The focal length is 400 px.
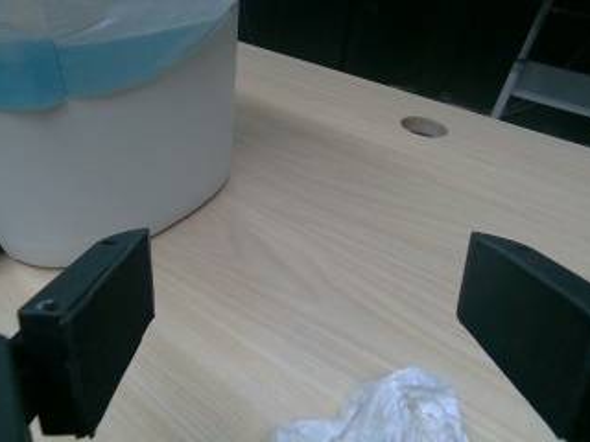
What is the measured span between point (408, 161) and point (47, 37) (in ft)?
0.994

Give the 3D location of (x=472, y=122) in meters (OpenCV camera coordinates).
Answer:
(0.196, -0.110, 0.458)

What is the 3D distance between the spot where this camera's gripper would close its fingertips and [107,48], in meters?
0.116

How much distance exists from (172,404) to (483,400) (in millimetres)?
147

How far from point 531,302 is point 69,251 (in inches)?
8.71

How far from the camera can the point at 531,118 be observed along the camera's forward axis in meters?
1.888

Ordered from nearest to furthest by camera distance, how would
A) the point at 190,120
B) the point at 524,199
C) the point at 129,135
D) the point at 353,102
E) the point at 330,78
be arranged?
the point at 129,135 → the point at 190,120 → the point at 524,199 → the point at 353,102 → the point at 330,78

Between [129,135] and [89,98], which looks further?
[129,135]

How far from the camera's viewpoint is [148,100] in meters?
0.193

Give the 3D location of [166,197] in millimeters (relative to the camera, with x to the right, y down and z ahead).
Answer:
(-80, -14, 245)

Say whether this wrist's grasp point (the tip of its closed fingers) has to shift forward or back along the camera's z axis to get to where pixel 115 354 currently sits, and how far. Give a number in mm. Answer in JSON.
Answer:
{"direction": "back", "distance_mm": 37}

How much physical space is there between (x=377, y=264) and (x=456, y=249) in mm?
62

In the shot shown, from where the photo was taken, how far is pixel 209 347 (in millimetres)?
201

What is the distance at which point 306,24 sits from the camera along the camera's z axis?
1.523 m

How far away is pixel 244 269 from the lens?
245 millimetres

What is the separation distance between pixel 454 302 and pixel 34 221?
0.240 meters

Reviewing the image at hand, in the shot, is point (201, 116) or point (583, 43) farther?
point (583, 43)

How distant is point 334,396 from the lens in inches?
7.45

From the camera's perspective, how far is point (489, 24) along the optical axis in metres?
1.801

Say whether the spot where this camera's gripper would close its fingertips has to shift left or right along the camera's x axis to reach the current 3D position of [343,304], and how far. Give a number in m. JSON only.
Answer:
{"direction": "right", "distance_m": 0.027}

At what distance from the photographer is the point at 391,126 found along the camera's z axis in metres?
0.427

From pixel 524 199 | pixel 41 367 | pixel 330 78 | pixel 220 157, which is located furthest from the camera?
pixel 330 78

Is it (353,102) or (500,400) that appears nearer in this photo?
(500,400)

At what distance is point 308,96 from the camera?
467mm

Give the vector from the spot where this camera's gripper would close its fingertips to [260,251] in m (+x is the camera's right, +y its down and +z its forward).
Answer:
(-0.023, 0.011, 0.147)

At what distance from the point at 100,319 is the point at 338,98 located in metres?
0.442

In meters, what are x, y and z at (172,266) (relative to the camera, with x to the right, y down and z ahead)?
(-0.075, 0.028, 0.240)
